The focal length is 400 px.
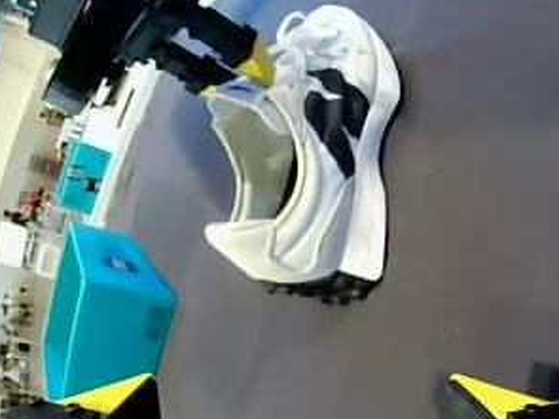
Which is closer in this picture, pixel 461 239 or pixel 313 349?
pixel 461 239

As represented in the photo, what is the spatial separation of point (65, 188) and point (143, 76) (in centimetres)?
57.4

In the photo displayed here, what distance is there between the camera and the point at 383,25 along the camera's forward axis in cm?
37.6

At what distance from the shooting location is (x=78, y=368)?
475 mm

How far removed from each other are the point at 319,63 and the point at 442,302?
0.21m

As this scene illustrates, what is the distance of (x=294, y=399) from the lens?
1.040 ft

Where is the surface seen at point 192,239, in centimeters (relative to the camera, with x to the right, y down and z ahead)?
(-12.5, 4.3, 56.5)

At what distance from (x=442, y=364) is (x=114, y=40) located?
0.28m

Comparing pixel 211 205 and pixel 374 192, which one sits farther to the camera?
pixel 211 205

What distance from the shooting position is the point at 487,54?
26.6 cm

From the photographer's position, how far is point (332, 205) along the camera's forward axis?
27.7 centimetres

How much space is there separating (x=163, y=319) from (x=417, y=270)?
1.300 feet

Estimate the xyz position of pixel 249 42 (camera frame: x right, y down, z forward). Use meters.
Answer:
(-0.022, -0.115, 0.259)

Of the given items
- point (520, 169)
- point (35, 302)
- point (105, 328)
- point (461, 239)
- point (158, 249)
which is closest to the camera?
point (520, 169)

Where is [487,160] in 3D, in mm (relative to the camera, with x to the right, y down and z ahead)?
(141, -35, 245)

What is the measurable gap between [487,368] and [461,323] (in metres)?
0.04

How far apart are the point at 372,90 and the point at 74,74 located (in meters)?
0.23

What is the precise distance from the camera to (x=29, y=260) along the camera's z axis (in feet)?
21.98

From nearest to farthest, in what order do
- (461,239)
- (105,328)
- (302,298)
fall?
(461,239), (302,298), (105,328)

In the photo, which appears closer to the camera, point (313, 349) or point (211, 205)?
point (313, 349)

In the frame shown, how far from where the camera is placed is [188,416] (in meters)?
0.44

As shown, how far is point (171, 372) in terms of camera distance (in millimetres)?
505

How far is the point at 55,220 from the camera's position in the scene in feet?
22.72
